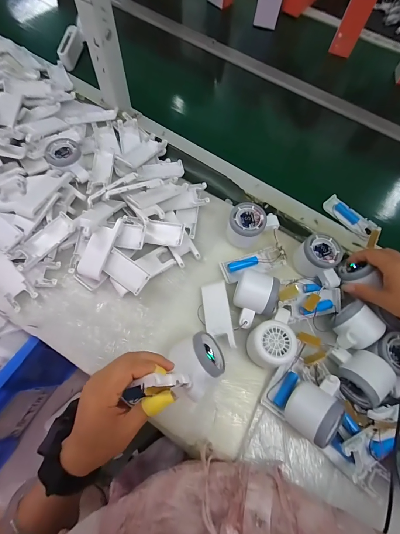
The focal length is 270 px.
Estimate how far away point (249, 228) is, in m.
0.42
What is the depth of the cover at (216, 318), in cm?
39.6
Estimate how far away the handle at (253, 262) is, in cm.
44.1
